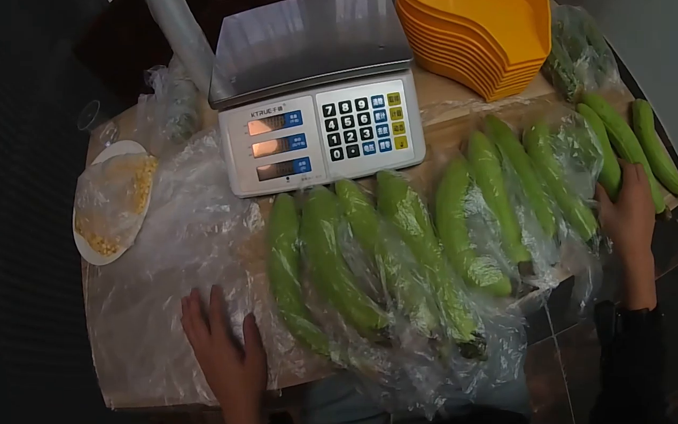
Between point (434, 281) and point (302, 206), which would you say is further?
point (302, 206)

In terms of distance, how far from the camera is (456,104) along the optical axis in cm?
48.3

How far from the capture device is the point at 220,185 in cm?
48.8

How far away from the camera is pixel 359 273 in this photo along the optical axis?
1.342 ft

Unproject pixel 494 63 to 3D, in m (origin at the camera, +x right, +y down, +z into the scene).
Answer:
(0.216, -0.214, 0.396)

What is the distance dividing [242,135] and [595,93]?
60.0 cm

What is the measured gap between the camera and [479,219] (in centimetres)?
38.0

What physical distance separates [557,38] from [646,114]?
235 millimetres

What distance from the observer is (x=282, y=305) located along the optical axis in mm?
400

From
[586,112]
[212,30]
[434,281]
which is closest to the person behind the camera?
[434,281]

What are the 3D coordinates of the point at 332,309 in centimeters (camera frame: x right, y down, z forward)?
(-1.0, 11.8, 39.0)

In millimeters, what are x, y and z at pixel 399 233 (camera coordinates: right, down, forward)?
(74, 27, 395)

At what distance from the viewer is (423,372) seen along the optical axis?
1.134ft

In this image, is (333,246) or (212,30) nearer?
(333,246)

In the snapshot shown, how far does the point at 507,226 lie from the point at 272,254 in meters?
0.30

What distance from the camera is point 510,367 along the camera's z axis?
0.33 m

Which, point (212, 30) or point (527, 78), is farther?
point (212, 30)

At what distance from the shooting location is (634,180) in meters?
0.32

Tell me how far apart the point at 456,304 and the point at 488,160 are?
197 millimetres

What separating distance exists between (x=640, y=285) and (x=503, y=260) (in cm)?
21.1

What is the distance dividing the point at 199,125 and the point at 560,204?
1.940 feet

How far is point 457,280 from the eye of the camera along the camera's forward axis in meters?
0.37

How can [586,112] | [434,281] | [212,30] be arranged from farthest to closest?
[212,30]
[586,112]
[434,281]
